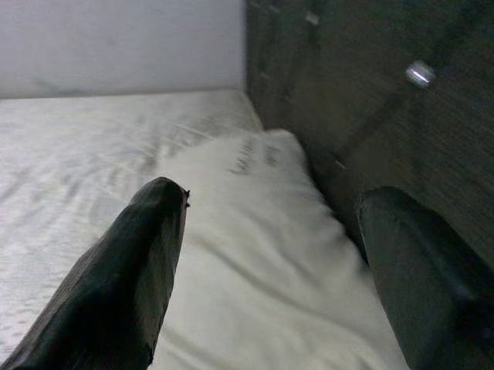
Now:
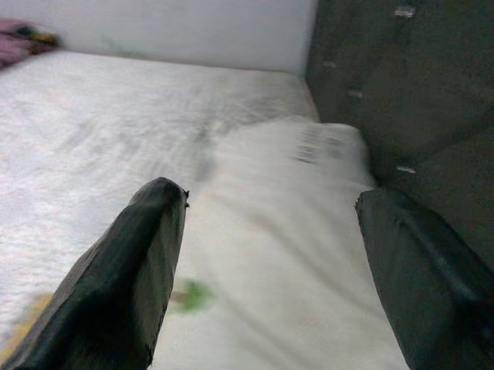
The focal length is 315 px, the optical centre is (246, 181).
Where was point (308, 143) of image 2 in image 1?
[246, 155]
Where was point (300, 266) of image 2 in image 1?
[239, 280]
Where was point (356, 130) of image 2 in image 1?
[291, 134]
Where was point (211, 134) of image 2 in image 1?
[158, 160]
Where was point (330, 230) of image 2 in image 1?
[267, 238]
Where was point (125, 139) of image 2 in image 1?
[68, 181]
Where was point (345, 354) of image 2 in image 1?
[288, 361]
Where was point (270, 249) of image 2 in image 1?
[208, 269]
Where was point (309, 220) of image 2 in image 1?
[246, 232]
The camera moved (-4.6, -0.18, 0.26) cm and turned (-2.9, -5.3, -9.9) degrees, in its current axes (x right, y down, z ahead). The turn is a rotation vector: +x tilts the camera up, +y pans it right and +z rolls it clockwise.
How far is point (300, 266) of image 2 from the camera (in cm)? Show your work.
In image 1: (239, 280)
Lens distortion: small
With the camera's turn undone = (239, 280) rotated by (2.9, 5.3, 9.9) degrees = (253, 263)
Disparity in x = 253 - 300 = -47 px
Pixels from centre = 253 - 246 = 7 px
Depth = (focal length * move right - pixels from centre * move ahead) / disparity = (315 * (-4.6) - 7 * 0.26) / (-47) = (-1449 - 1.82) / (-47) = -1450.82 / (-47) = 30.9 cm
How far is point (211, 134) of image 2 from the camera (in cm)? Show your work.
In image 1: (158, 160)
Lens distortion: small
With the camera's turn undone = (158, 160) rotated by (2.9, 5.3, 9.9) degrees = (194, 132)
Disparity in x = 194 - 211 = -17 px
Pixels from centre = 194 - 246 = -52 px
Depth = (focal length * move right - pixels from centre * move ahead) / disparity = (315 * (-4.6) - (-52) * 0.26) / (-17) = (-1449 - (-13.52)) / (-17) = -1435.48 / (-17) = 84.4 cm
